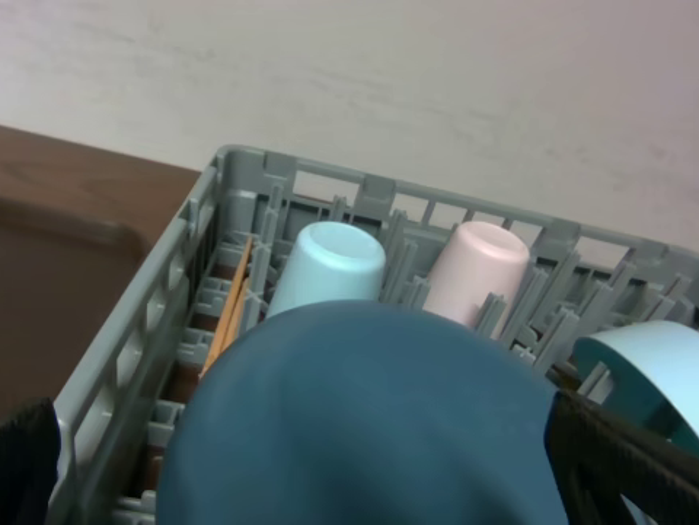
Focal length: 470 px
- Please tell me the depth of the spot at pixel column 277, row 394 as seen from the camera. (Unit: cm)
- Roughly 17.1cm from the viewpoint.
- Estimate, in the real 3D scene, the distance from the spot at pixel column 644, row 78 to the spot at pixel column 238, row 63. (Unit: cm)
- About 46.1cm.
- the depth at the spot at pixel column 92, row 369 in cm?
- Approximately 17.1cm.
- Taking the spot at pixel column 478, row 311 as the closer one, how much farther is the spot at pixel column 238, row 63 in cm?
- Depth difference is 17.9cm.
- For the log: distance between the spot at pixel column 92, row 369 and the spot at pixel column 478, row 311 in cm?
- Just about 26.9cm.
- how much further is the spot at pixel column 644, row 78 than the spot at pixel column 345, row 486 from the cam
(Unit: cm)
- By about 41.2cm.
